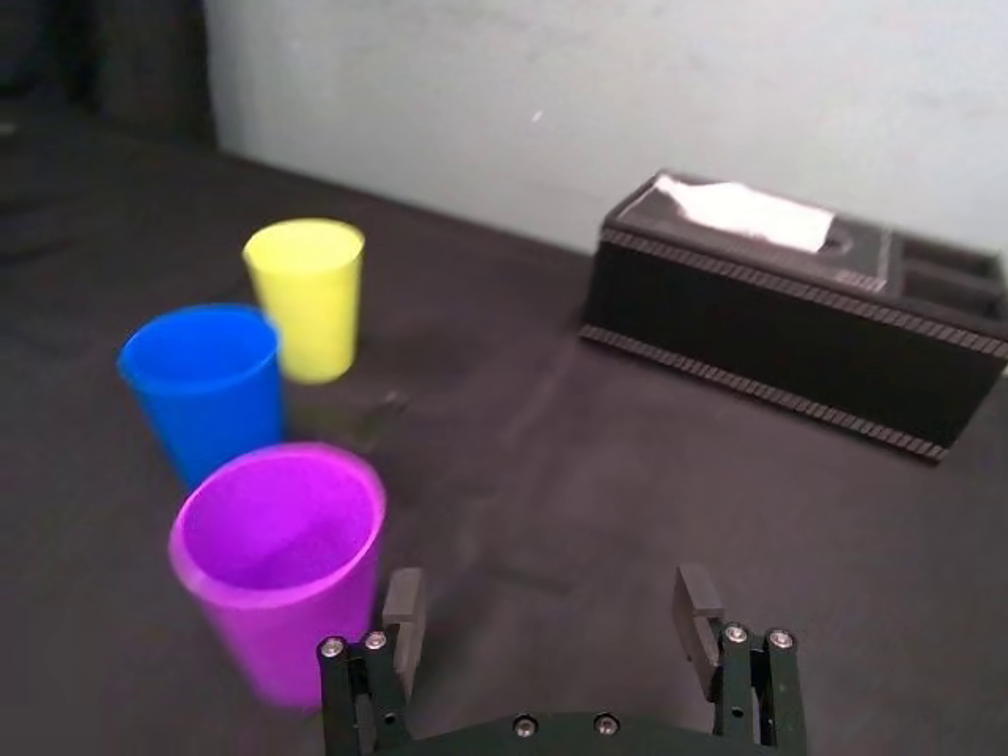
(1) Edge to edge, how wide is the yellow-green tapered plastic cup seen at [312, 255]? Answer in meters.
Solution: about 0.054 meters
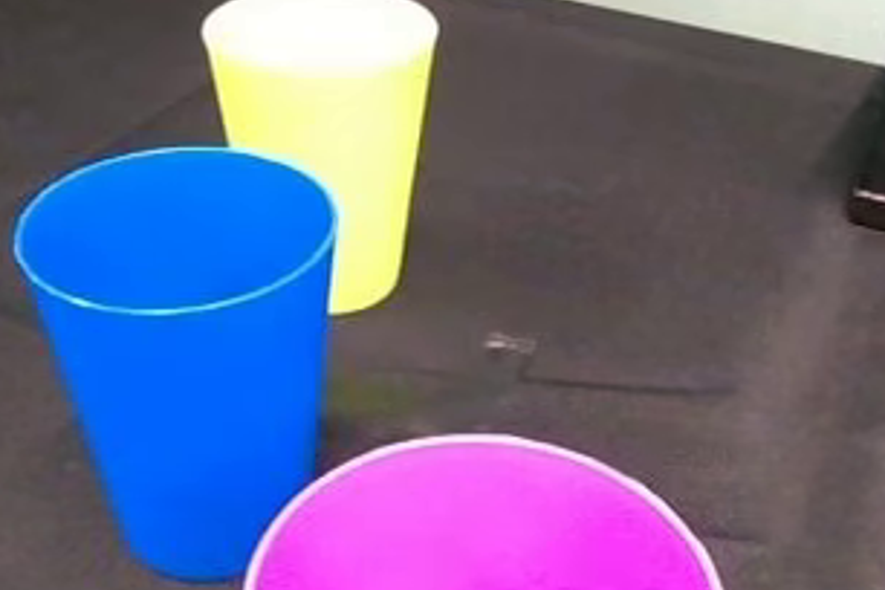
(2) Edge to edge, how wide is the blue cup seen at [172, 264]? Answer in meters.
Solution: about 0.052 meters
